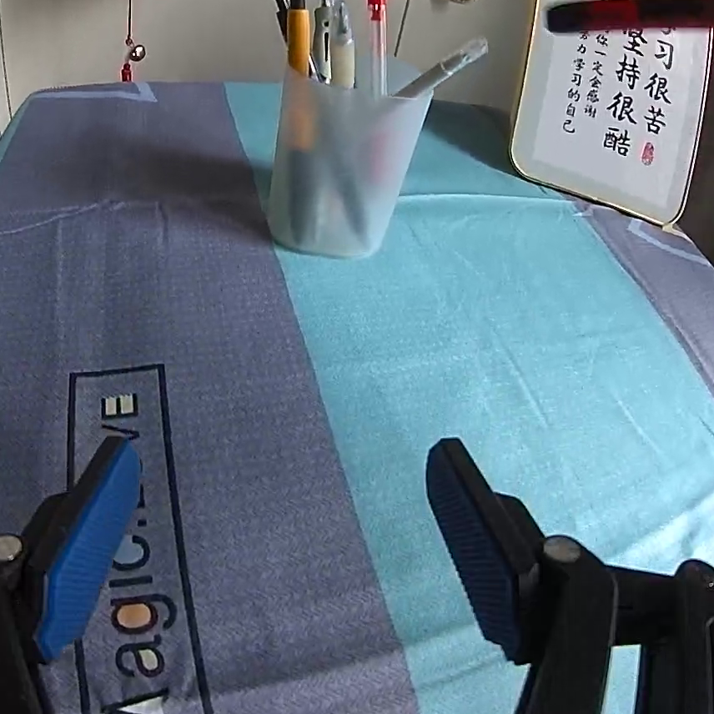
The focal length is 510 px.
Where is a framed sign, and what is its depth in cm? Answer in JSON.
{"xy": [609, 115], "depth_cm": 34.7}
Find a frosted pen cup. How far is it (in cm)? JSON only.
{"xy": [344, 145], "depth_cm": 22.1}
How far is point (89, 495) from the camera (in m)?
0.090
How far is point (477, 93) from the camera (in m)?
0.679
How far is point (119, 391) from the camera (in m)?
0.194
